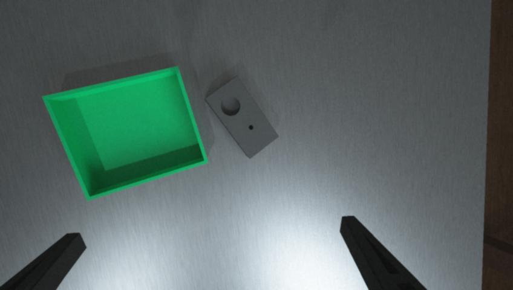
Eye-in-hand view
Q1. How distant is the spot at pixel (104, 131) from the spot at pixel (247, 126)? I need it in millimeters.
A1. about 117 mm

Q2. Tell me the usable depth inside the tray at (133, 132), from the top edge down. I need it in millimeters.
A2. about 18 mm

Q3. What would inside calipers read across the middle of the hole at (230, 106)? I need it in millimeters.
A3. about 17 mm

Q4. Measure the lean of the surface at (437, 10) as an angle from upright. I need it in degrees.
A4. about 90 deg

